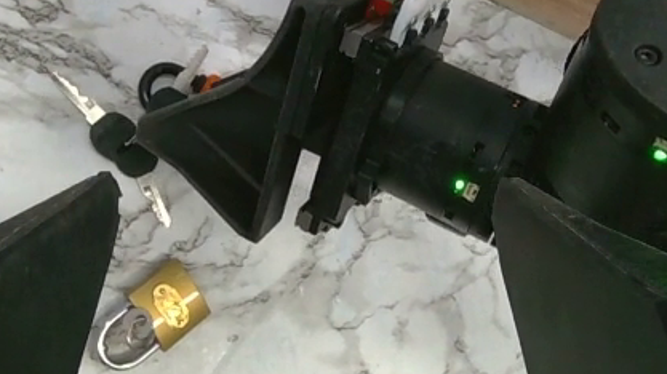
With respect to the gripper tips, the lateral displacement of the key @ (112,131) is 10 cm left.
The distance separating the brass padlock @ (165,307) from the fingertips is 20 cm.
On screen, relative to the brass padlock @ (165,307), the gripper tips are higher.
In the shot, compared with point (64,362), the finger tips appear higher.
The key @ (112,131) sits 31 cm from the camera.
